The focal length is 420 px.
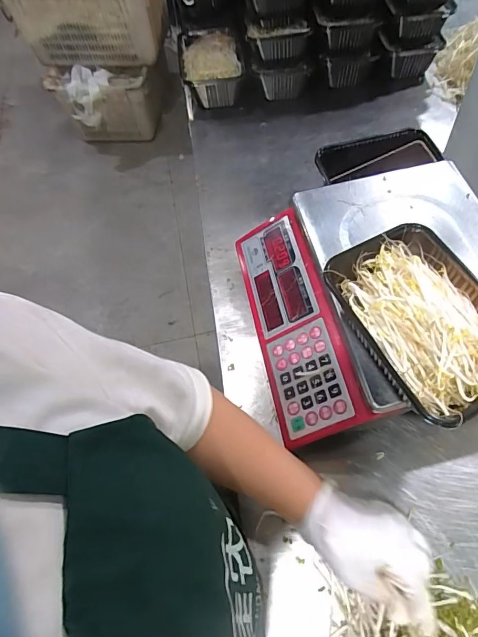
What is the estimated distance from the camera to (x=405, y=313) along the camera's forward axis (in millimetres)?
352

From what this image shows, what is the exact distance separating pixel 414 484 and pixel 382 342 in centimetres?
18.7

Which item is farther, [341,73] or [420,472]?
[341,73]

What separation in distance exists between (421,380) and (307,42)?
65.4 centimetres

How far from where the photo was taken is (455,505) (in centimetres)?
42.2

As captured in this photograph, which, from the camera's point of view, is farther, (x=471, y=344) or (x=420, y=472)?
(x=420, y=472)

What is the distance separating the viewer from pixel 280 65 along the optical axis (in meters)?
0.749

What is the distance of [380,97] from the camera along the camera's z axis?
77.1 cm

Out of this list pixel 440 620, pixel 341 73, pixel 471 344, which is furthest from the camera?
pixel 341 73

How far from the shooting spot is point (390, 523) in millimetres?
344

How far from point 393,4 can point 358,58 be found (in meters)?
0.095

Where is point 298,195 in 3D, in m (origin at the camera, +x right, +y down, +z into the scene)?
(0.083, -0.159, 0.534)

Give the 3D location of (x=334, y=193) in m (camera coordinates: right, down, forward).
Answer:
(0.127, -0.160, 0.523)

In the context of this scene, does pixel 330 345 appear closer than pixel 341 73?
Yes

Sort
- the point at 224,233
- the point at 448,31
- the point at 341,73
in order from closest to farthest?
the point at 224,233 < the point at 341,73 < the point at 448,31

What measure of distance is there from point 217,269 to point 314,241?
16.3 cm

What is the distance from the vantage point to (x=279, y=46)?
2.362 ft

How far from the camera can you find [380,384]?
1.282ft

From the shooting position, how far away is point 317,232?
517 mm

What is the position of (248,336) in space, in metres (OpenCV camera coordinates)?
(0.019, 0.023, 0.556)

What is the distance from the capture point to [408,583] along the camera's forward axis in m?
0.325

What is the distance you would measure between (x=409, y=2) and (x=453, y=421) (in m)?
0.718

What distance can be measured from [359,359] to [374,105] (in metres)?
0.581
